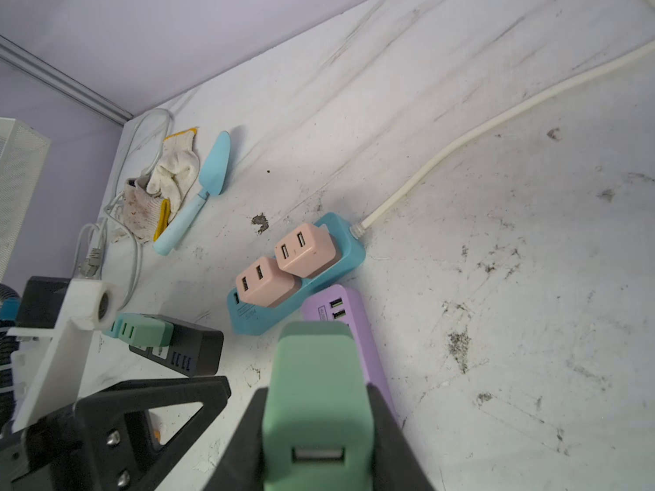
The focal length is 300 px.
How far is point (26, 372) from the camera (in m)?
0.186
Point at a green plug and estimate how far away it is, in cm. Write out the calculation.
Pixel: (318, 425)
Endpoints: (264, 413), (371, 413)
Apparent size = 371 - 264 = 107 px
Real size ≈ 2.5 cm
Depth = focal length · real size / apparent size = 300 · 2.5 / 107 = 7.0 cm
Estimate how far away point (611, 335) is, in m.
0.185
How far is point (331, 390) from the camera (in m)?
0.075
